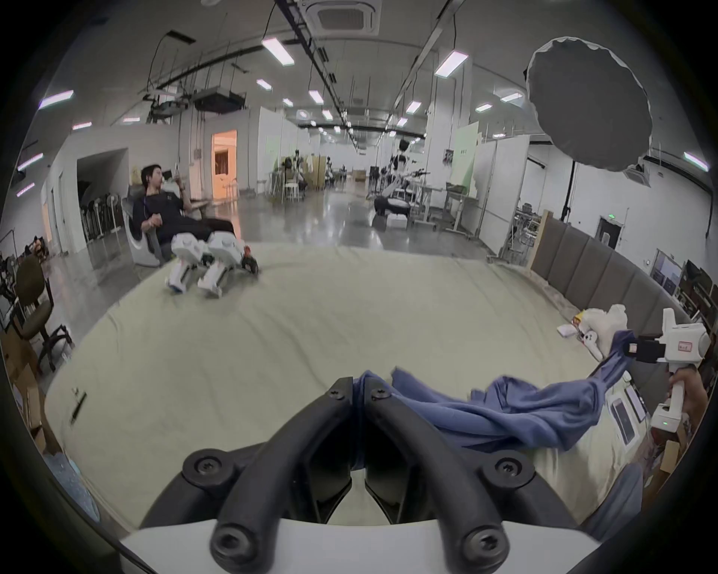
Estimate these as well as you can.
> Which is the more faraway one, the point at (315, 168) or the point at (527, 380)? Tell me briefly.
The point at (315, 168) is the farther one.
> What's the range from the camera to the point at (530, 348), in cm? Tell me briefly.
It's 47.6 centimetres away.
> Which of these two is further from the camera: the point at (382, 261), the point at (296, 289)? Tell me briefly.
That would be the point at (382, 261).
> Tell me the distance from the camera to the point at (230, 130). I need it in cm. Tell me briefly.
Depth: 450.7 centimetres.
